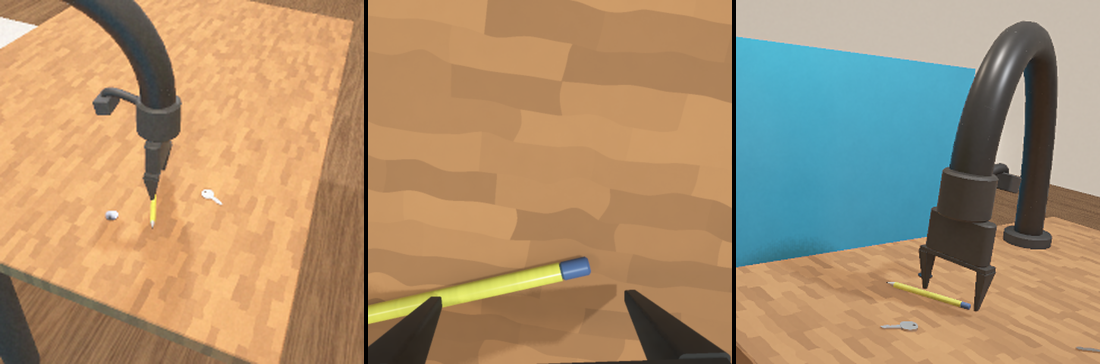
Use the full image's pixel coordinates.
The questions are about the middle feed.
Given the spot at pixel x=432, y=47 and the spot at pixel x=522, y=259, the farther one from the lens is the spot at pixel x=522, y=259.
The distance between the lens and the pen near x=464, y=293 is 149 millimeters.
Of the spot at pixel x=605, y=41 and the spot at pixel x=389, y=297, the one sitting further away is the spot at pixel x=389, y=297.
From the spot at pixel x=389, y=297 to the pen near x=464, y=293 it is 37 millimeters.
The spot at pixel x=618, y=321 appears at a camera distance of 163 millimeters.
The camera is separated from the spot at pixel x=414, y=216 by 148 millimeters.
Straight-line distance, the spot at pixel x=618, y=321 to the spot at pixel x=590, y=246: 38 millimeters.
